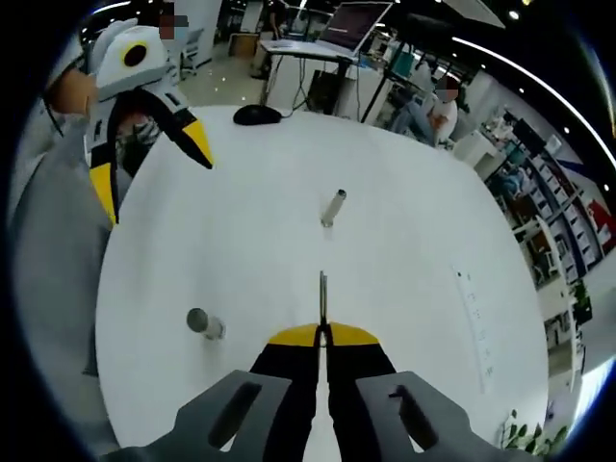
camera to the spot at (417, 135) distance pls 1.810 m.
Which has more distance from the camera: the spot at (414, 190) or the spot at (320, 238)? The spot at (414, 190).
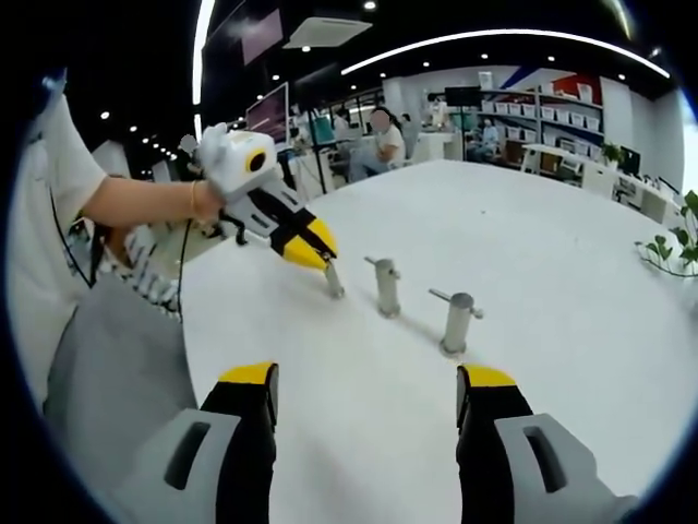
camera to the spot at (522, 129) distance pls 3.322 m.
Which has more distance from the camera: the spot at (435, 151) or the spot at (286, 147)? The spot at (435, 151).
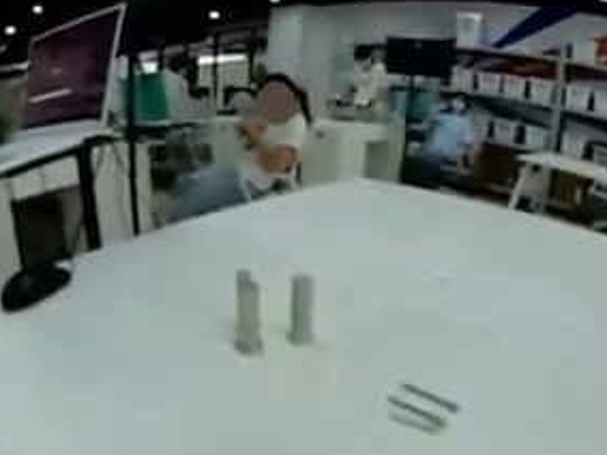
camera to the spot at (329, 52) distance pls 6.192 m.
Which has more distance from the camera: the spot at (104, 59) or the spot at (404, 219)? The spot at (404, 219).
